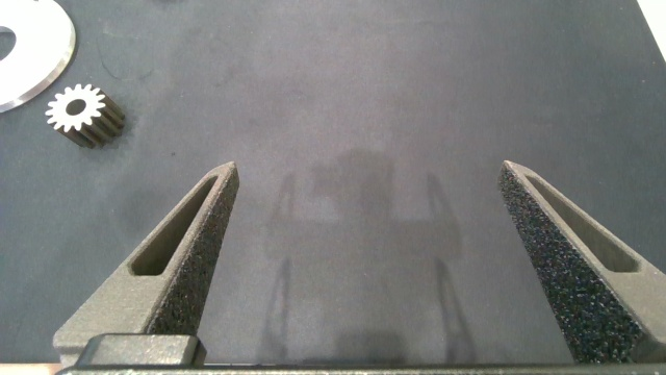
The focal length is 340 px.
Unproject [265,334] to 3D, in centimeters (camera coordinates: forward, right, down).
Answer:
(21.2, -4.5, 9.3)

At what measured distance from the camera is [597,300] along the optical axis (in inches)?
2.97

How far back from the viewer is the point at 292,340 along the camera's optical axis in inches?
8.31

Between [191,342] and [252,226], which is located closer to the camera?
[191,342]

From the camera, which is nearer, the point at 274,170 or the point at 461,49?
the point at 274,170

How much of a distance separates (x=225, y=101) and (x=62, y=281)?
0.170 metres

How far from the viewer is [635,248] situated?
0.758 feet

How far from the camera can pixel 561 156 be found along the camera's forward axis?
0.846 feet

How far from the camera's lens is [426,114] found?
0.892 feet

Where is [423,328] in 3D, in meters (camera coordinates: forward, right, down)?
(0.214, 0.054, 0.089)

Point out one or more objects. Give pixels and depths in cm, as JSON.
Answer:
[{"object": "gear", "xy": [79, 109], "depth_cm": 25.3}]

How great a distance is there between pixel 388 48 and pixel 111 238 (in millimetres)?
264

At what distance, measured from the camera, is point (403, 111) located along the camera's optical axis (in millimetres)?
272

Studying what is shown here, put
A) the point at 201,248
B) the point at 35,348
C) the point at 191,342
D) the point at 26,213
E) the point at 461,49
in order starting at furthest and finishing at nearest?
the point at 461,49 → the point at 26,213 → the point at 35,348 → the point at 201,248 → the point at 191,342

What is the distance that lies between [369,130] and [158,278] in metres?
0.213

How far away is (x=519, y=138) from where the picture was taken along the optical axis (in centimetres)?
26.4

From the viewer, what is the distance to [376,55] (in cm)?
29.3

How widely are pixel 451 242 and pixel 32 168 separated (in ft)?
1.036
